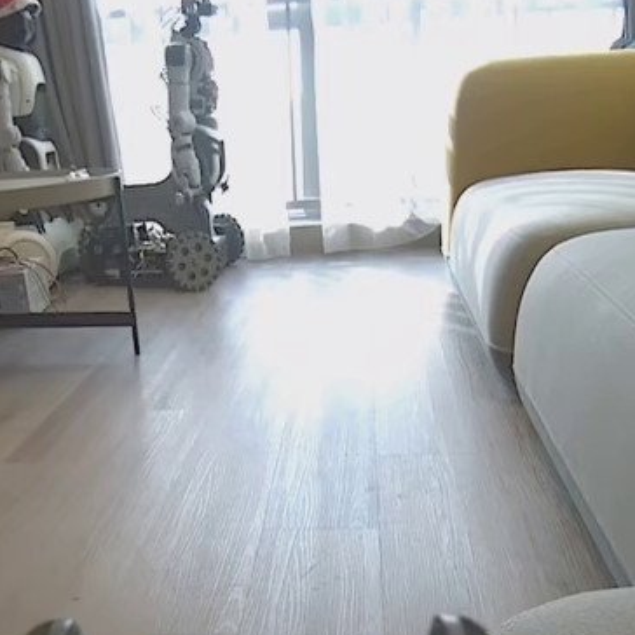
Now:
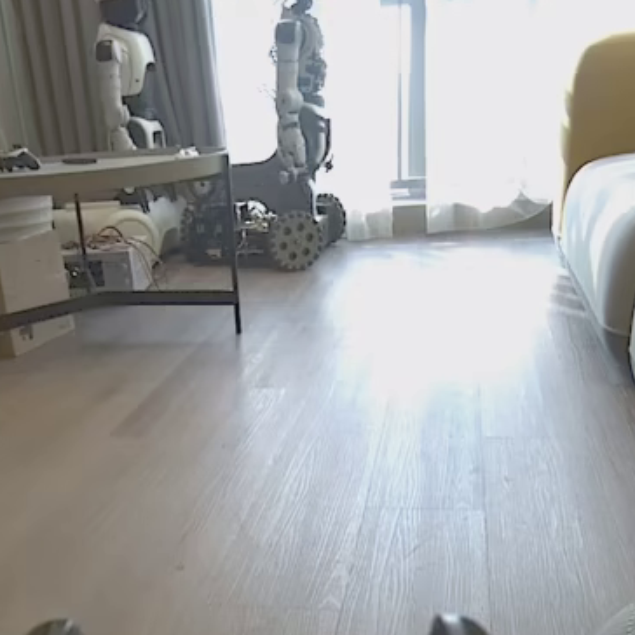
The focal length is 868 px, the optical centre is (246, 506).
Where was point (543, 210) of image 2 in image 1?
[433, 230]
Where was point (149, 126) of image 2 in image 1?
[41, 147]
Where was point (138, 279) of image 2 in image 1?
[34, 301]
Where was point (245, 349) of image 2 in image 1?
[143, 370]
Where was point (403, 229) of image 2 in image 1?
[300, 248]
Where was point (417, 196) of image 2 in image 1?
[313, 216]
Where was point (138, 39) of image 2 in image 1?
[28, 59]
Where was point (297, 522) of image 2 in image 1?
[194, 546]
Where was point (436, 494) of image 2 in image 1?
[332, 513]
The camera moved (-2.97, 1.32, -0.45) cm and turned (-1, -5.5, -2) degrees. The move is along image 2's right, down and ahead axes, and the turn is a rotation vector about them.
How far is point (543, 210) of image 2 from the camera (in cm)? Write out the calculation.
In image 1: (433, 230)
Lens distortion: small
Corrected for the turn = (433, 230) rotated by (1, 5.5, 2) degrees = (534, 214)
Shift in x = 534 - 543 = -9 px, too small to triangulate
Estimated depth ≈ 357.0 cm
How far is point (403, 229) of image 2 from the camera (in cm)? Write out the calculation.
In image 1: (300, 248)
Lens distortion: small
Corrected for the turn = (300, 248) rotated by (1, 5.5, 2) degrees = (394, 232)
Shift in x = 394 - 403 = -9 px, too small to triangulate
Estimated depth ≈ 368.2 cm
